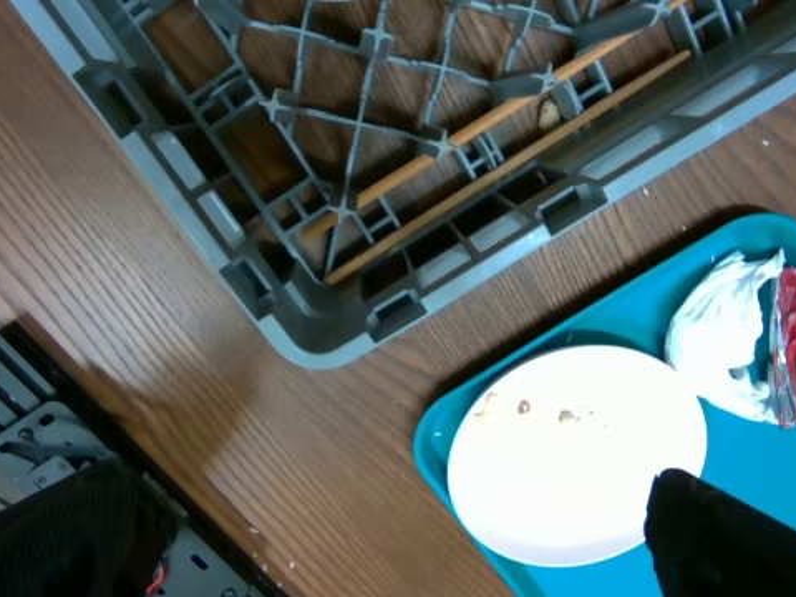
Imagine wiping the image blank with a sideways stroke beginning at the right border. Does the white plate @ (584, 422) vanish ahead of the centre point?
yes
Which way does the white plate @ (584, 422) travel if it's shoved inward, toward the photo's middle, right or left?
left
